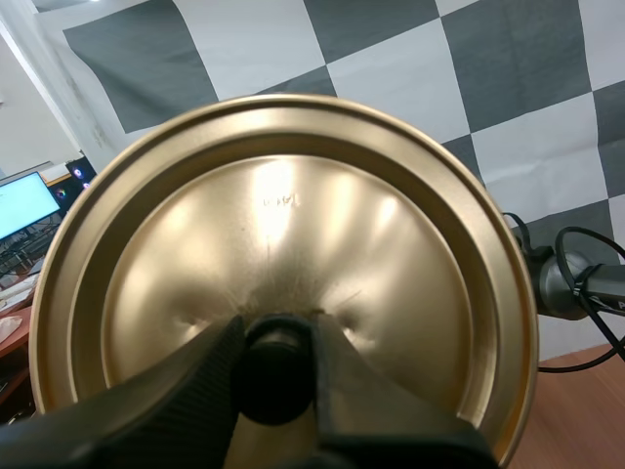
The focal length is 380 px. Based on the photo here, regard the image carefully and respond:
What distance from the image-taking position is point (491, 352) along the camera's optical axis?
0.473 ft

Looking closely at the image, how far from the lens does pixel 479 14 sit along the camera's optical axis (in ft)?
1.575

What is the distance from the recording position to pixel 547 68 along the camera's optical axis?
491 millimetres

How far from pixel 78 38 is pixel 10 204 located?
3381 millimetres

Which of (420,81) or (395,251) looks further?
(420,81)

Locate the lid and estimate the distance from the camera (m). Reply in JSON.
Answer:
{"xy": [294, 225], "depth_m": 0.148}

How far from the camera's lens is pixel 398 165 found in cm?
14.9

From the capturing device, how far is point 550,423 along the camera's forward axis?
52.9cm

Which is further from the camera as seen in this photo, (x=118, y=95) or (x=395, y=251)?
(x=118, y=95)

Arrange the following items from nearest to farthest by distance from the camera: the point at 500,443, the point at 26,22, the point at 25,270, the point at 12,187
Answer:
the point at 500,443 < the point at 26,22 < the point at 25,270 < the point at 12,187

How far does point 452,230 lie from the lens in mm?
150

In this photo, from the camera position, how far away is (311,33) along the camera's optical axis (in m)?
0.506

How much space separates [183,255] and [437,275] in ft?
0.330

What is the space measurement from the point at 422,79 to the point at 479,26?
3.66 inches

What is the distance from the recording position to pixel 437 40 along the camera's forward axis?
1.624 feet

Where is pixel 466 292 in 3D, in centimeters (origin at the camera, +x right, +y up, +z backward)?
(5.9, -2.4, -15.1)

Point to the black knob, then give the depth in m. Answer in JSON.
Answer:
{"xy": [275, 386], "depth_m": 0.110}

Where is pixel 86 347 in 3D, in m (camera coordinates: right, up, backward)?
(-0.091, -0.044, -0.146)

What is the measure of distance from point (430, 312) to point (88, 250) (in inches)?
5.29
